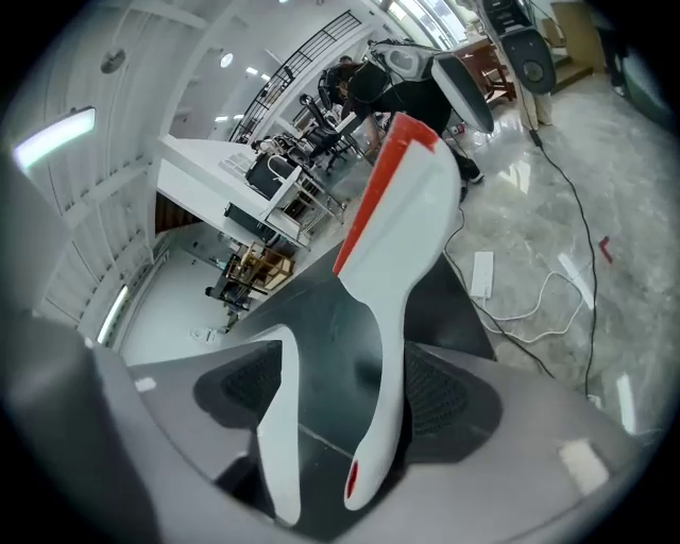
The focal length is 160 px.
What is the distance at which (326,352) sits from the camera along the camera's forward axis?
0.518 feet

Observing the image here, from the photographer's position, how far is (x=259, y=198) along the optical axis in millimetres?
2014

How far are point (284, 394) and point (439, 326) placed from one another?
20.4 cm

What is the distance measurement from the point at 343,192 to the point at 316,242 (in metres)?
0.775

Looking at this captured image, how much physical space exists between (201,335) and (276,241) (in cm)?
314.3

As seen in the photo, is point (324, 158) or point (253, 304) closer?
point (324, 158)

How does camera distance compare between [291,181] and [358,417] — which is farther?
[291,181]

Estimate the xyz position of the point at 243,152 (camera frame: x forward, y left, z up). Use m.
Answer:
(3.378, 2.553, 3.032)

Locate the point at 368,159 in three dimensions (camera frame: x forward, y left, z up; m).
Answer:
(1.567, -0.305, 1.169)

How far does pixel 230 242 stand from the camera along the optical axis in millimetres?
3203

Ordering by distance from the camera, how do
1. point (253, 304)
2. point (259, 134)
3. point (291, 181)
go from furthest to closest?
point (259, 134) → point (253, 304) → point (291, 181)

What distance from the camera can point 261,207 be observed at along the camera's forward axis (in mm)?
1963

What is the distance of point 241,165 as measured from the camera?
3.037 metres

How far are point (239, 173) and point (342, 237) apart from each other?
2865 millimetres

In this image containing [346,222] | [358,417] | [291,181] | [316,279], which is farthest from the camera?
[346,222]

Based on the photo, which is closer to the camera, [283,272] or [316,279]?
[316,279]

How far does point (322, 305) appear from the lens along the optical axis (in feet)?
0.653

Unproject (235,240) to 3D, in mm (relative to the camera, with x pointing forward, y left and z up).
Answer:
(3227, 2346, 585)

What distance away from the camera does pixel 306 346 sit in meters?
0.183

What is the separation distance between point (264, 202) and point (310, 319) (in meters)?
2.320

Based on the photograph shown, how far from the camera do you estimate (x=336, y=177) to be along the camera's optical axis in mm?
2081

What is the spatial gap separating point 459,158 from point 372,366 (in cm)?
137.8

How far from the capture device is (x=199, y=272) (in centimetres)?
383.3
